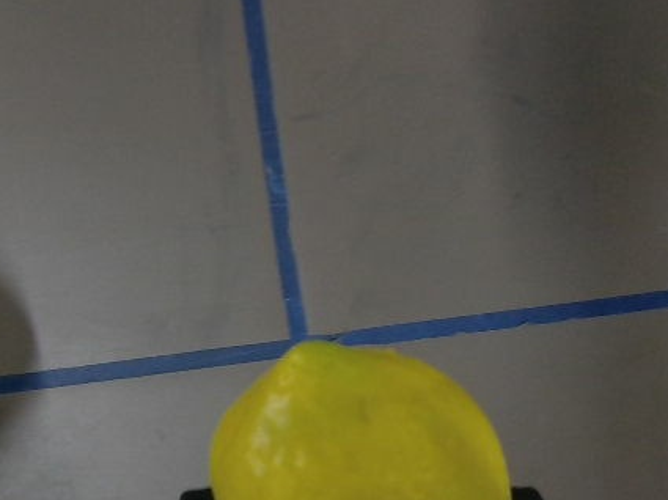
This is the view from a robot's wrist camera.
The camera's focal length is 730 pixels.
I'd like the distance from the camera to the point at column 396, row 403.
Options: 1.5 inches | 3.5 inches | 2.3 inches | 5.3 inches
5.3 inches

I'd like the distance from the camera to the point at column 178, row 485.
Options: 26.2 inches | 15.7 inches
15.7 inches

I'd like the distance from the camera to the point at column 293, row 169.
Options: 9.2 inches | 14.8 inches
14.8 inches

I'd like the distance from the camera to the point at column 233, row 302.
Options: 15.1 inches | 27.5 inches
15.1 inches

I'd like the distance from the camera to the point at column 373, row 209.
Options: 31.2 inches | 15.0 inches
15.0 inches

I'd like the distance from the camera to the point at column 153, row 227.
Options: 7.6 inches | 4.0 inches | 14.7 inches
14.7 inches

